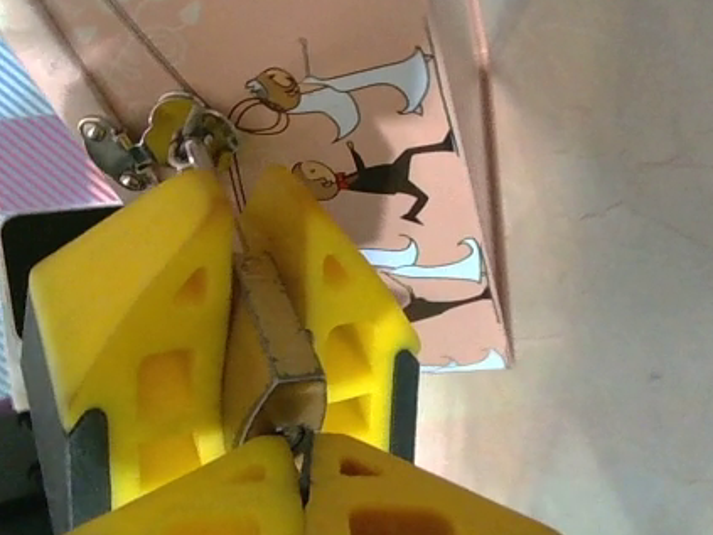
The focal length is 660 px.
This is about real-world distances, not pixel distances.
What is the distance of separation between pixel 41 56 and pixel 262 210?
0.261 feet

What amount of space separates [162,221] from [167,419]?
29 millimetres

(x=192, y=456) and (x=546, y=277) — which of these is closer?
(x=192, y=456)

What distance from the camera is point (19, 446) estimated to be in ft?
0.455

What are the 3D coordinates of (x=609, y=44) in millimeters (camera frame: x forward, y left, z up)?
(231, -86, 77)

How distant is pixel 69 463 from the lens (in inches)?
3.50

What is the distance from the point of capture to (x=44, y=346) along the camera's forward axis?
0.314ft

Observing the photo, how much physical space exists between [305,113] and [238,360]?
73mm

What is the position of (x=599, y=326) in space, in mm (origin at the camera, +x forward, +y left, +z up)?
(262, -91, -22)

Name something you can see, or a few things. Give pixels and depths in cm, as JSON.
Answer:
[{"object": "small brass padlock", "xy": [272, 340], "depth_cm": 9.2}, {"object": "thin key", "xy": [304, 446], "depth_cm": 8.7}]

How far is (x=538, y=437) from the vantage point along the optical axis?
1.067ft

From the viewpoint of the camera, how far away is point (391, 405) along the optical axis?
0.118 metres

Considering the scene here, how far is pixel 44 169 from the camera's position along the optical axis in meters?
0.597

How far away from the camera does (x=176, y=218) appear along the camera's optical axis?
0.094 metres

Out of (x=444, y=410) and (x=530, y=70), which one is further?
(x=444, y=410)

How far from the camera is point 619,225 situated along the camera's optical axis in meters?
0.241

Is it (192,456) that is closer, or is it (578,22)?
(192,456)

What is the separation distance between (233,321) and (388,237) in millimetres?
85
